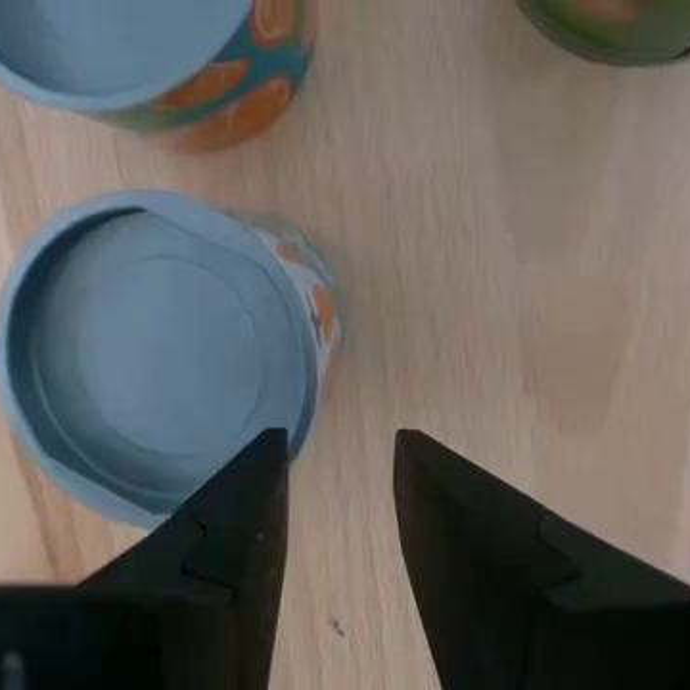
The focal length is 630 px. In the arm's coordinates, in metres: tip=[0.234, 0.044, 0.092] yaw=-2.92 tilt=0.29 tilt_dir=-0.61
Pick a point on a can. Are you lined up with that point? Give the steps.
Can: pixel (167, 319)
Where the gripper would land: (365, 379)
Gap right in the image ≈ -0.036 m
Gap up in the image ≈ 0.021 m
Image right, in the arm's axes = (cos(yaw), sin(yaw)) = (cos(-2.92), sin(-2.92)) = (-0.976, -0.220)
Image up, in the arm's axes = (-sin(yaw), cos(yaw)) = (0.220, -0.976)
Move = gap right × image right + gap up × image up = -0.036 × (-0.976, -0.220) + 0.021 × (0.220, -0.976) = (0.040, -0.013) m
New position = tip + move = (0.234, 0.044) + (0.040, -0.013) = (0.274, 0.031) m
Distance to move = √(0.040² + (-0.013)²) = 0.042 m
Lined up (within 0.02 m)? 0.042 ≥ 0.02, so no
